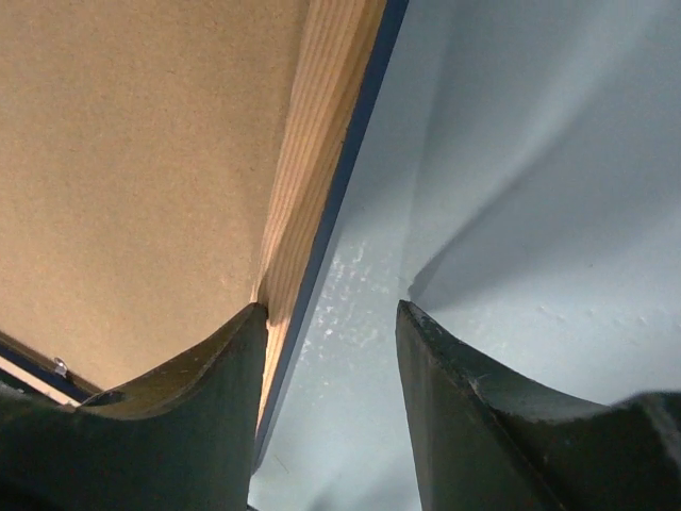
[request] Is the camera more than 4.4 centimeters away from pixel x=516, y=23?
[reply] yes
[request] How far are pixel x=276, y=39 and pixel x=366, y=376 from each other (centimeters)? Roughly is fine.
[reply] 13 centimeters
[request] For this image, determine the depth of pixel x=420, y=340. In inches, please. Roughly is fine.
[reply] 4 inches
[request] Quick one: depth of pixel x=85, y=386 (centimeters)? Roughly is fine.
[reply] 27 centimeters
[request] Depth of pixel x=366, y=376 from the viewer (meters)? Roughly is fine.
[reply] 0.18 meters
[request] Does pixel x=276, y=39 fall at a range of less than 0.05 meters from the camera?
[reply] no
